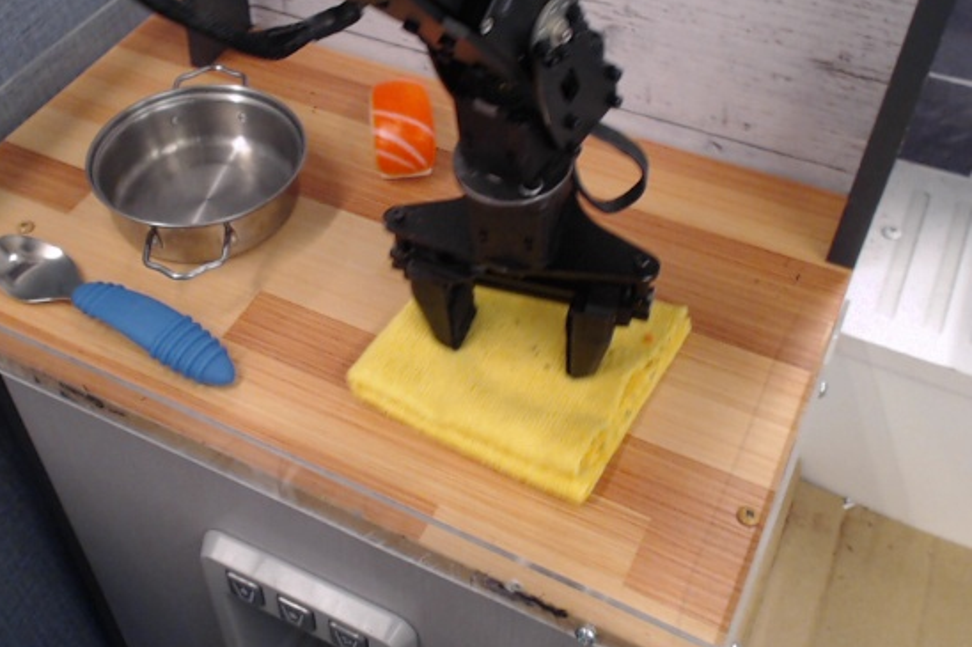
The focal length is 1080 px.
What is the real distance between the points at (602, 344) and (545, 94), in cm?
12.6
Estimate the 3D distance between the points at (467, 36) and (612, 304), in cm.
15.0
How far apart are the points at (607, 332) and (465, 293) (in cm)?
6.8
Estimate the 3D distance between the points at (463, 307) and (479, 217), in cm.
7.7
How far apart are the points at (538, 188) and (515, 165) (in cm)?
1.3
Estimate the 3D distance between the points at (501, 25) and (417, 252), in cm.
14.7
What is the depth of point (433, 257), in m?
0.41
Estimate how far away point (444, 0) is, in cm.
26.8
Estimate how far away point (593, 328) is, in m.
0.40
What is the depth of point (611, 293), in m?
0.39
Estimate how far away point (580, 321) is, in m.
0.40
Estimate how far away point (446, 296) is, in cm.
41.4
